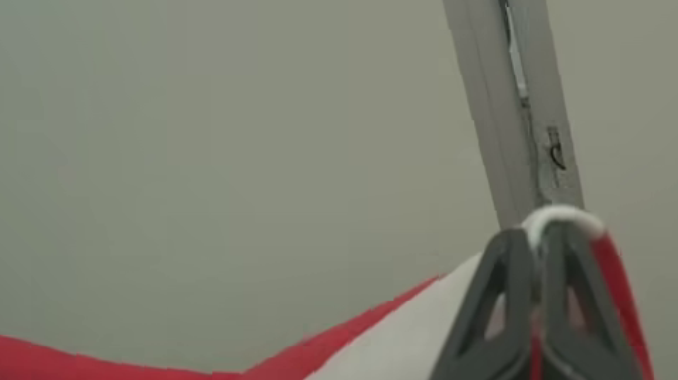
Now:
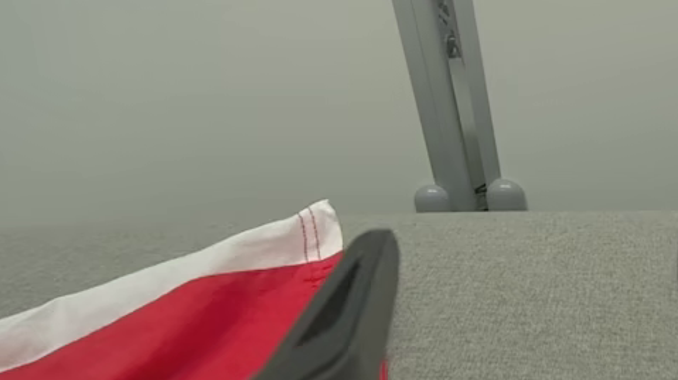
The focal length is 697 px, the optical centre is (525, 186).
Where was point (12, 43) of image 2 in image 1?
[141, 241]
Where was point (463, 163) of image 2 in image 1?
out of view
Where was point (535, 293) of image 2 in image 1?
out of view
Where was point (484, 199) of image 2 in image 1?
out of view
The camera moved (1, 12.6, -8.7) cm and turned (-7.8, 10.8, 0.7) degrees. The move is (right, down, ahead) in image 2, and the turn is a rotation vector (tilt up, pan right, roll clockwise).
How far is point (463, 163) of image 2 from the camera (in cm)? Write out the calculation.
In image 1: out of view, so can't triangulate
Depth ≈ 71.6 cm
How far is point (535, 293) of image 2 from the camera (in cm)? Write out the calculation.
In image 1: out of view, so can't triangulate
Depth ≈ 31.7 cm
